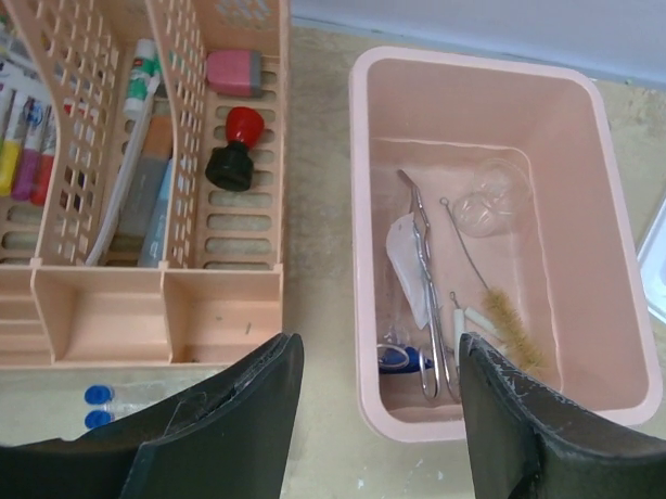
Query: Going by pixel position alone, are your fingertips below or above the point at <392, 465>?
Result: above
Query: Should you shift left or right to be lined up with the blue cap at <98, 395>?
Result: left
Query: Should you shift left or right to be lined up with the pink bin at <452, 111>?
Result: right
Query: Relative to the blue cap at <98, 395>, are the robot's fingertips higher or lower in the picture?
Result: higher
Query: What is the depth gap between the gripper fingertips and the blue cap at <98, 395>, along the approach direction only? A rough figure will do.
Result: 6 centimeters
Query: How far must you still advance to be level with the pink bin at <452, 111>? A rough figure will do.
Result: 31 centimeters
